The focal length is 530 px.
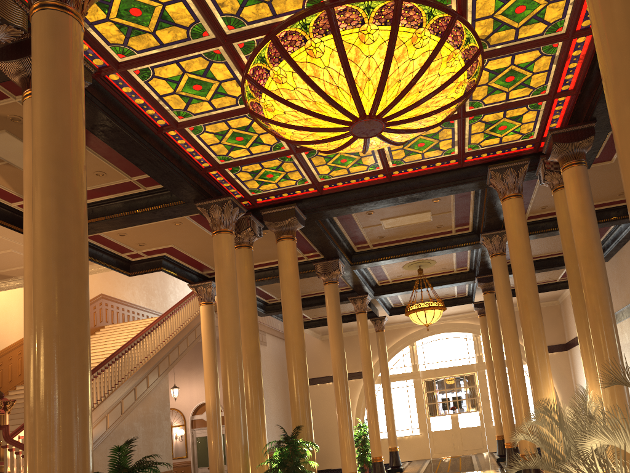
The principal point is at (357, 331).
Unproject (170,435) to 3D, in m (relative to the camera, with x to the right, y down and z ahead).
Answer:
(-5.11, 2.84, 14.74)

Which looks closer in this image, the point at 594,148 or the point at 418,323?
the point at 594,148

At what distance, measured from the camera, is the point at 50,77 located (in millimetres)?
3894

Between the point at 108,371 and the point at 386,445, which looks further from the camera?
the point at 386,445

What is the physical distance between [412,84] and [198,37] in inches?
92.5

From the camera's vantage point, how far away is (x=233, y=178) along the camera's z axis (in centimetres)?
877

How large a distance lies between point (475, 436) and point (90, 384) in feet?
71.6

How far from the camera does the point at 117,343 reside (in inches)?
645

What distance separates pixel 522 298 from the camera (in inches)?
337

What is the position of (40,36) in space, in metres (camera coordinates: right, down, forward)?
(-2.37, -2.18, 3.95)

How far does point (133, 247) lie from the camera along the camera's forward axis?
37.0 ft

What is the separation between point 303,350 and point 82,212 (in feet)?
18.2

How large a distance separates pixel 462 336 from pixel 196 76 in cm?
1989

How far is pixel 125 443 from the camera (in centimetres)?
447

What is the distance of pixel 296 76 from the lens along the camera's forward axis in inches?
232

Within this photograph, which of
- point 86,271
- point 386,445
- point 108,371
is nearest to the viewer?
point 86,271

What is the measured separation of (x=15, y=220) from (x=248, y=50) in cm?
568

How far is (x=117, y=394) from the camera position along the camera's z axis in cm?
1258

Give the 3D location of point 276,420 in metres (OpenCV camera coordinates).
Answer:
(-3.46, 3.86, 23.35)

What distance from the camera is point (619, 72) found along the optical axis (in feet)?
10.3

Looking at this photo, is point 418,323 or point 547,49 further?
point 418,323

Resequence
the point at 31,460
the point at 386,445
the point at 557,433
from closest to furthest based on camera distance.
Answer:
the point at 31,460 < the point at 557,433 < the point at 386,445

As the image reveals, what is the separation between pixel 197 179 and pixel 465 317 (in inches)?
718
